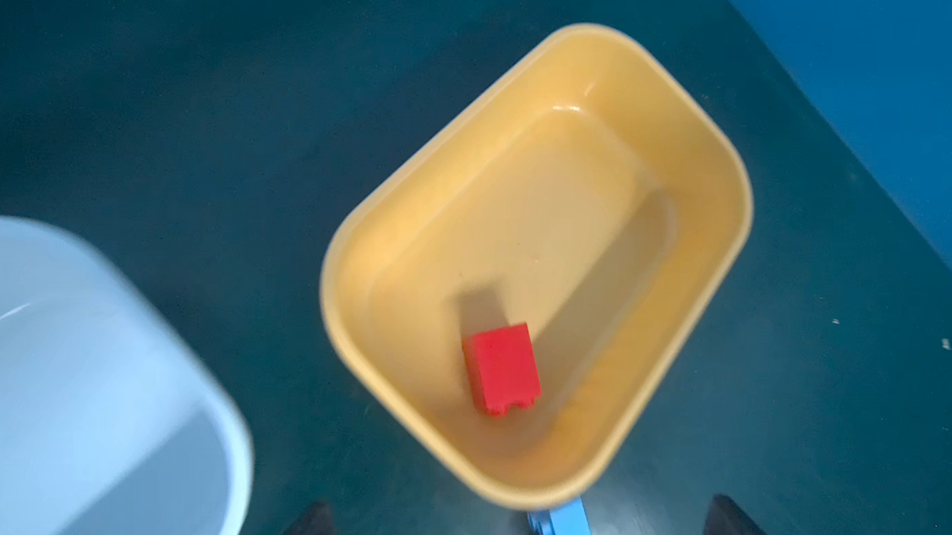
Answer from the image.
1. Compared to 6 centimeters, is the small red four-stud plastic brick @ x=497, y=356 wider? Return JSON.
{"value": false}
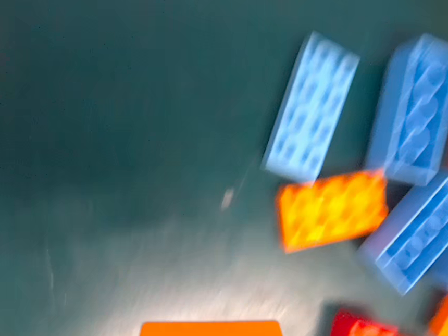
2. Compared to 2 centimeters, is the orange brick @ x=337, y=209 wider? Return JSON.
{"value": true}
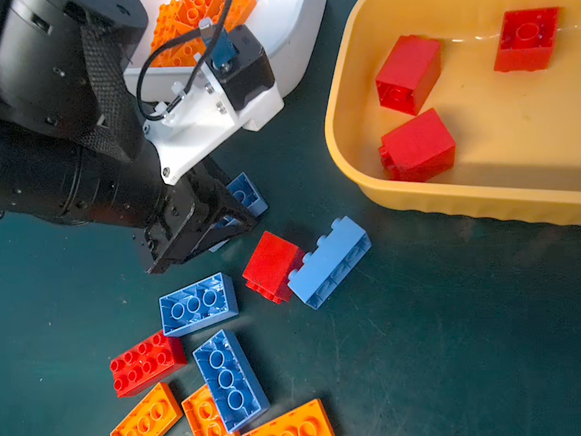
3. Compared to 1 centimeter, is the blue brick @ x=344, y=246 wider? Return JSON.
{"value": true}
